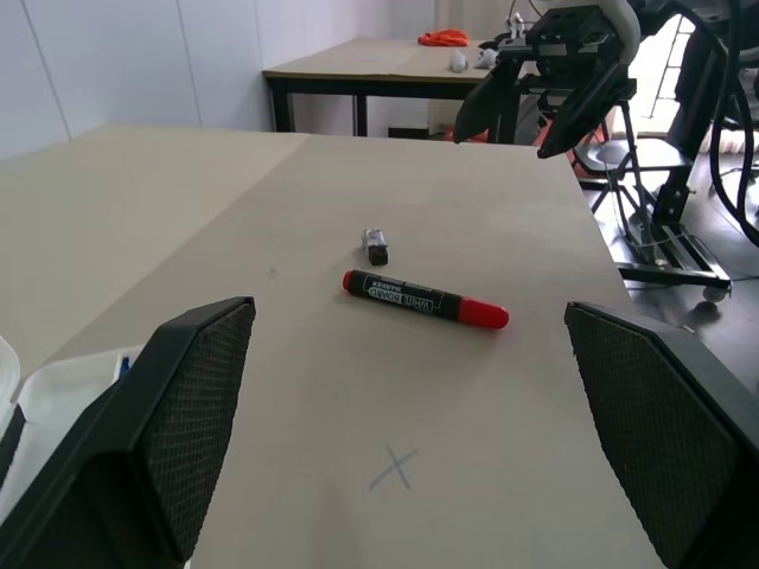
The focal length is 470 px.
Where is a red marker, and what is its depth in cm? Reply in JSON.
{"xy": [452, 307], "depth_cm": 31.9}
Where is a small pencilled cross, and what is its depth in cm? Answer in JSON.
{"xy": [396, 461], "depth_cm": 22.3}
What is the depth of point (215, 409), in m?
0.079
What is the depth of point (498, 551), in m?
0.184
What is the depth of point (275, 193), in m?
0.534
